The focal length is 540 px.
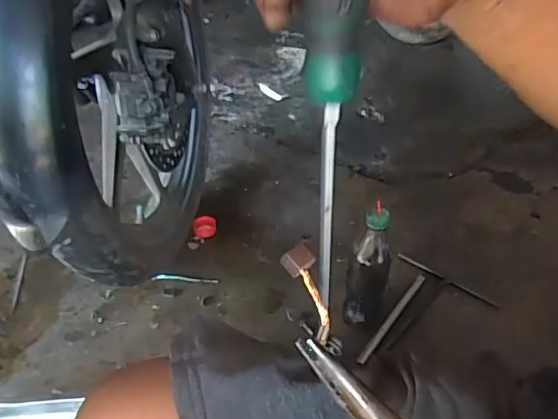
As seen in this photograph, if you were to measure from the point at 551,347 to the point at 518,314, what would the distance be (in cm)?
7.6

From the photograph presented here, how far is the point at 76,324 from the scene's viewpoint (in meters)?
0.82

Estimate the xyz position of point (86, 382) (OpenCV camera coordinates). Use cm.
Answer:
(-26.4, 24.0, 73.7)

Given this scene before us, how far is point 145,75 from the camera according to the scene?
0.66 metres

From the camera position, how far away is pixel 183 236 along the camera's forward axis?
96.1 centimetres

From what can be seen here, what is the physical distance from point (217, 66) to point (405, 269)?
0.88 m

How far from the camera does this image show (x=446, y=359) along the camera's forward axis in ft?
2.50

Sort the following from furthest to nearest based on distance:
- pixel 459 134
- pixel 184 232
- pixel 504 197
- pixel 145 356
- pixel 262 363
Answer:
pixel 459 134 > pixel 504 197 > pixel 184 232 > pixel 145 356 > pixel 262 363

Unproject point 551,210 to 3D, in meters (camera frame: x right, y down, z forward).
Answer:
(0.541, 0.005, 1.061)

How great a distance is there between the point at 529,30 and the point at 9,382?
0.74 meters

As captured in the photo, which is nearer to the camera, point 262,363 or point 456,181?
point 262,363

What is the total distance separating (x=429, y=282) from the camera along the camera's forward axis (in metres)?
0.89

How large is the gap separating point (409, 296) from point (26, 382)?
57.8 centimetres

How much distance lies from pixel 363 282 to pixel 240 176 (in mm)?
460

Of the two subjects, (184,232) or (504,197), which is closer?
(184,232)

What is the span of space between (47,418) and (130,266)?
21.6cm

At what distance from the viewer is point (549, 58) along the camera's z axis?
1.007 ft

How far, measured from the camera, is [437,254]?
3.083 feet

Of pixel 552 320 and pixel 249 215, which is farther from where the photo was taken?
pixel 249 215

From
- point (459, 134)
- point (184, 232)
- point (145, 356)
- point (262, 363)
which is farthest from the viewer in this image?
point (459, 134)

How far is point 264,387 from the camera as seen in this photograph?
337mm

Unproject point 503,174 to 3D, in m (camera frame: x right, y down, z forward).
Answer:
(0.484, -0.070, 1.165)

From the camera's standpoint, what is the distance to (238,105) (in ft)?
4.56
